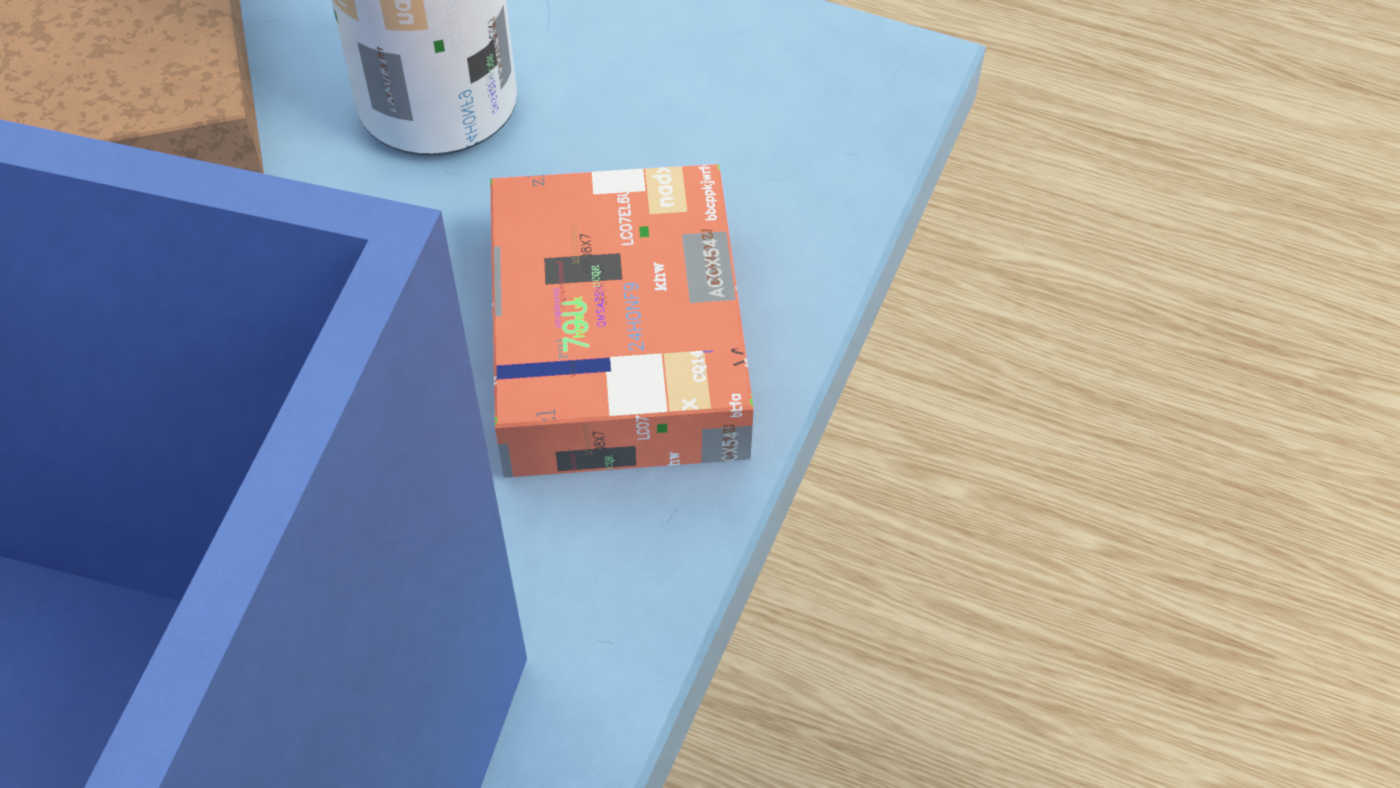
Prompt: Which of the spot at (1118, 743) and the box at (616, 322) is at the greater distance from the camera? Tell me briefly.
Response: It would be the spot at (1118, 743).

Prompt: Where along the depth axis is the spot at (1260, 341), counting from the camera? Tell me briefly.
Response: Close to 55.6 in.

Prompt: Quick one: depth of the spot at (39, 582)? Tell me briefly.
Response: The depth is 15.8 in.

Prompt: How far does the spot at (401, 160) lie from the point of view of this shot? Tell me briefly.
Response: 19.5 in from the camera.

